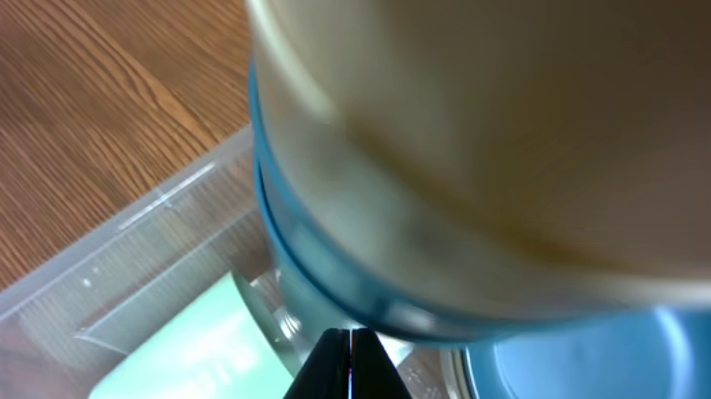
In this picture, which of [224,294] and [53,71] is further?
[53,71]

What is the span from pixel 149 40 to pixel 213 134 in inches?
3.77

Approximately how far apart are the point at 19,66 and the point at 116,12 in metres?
0.078

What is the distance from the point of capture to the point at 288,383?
182 mm

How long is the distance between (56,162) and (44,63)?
0.270 ft

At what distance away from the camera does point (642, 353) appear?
0.244 m

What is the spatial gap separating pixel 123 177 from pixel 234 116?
3.31 inches

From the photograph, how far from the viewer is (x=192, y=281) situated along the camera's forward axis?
202mm

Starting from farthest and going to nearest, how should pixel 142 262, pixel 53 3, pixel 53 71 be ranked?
1. pixel 53 3
2. pixel 53 71
3. pixel 142 262

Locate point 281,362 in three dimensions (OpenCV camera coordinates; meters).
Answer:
(-0.030, 0.067, 0.180)

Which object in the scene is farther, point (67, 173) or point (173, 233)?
point (67, 173)

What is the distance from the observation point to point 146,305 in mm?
186

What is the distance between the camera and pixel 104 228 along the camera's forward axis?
141mm

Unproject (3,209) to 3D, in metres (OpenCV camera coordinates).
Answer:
(-0.221, 0.006, 0.268)

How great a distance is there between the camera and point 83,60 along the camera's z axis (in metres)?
0.312

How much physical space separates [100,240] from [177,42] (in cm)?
23.4

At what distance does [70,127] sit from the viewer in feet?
0.958

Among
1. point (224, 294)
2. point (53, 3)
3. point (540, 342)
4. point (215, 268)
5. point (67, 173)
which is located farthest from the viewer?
point (53, 3)

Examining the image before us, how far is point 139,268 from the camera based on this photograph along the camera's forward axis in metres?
0.162

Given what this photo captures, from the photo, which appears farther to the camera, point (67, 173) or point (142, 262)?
point (67, 173)

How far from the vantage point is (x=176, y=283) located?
191mm

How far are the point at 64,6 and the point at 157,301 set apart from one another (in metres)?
0.272

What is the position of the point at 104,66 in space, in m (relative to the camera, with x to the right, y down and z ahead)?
(-0.182, -0.097, 0.311)
